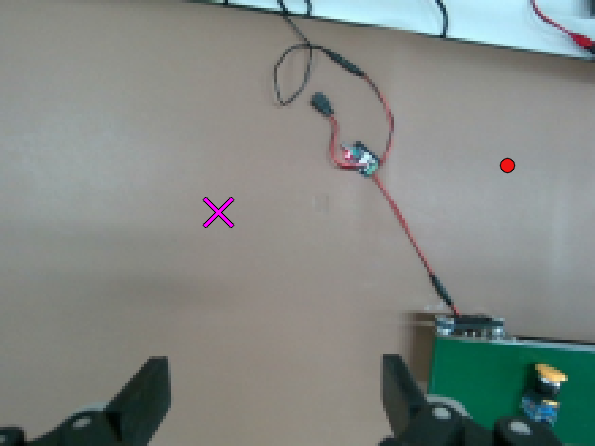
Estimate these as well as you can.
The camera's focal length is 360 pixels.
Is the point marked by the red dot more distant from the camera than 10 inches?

yep

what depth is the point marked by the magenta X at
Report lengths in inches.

22.3 inches

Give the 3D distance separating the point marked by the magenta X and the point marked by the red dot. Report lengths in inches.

18.7 inches

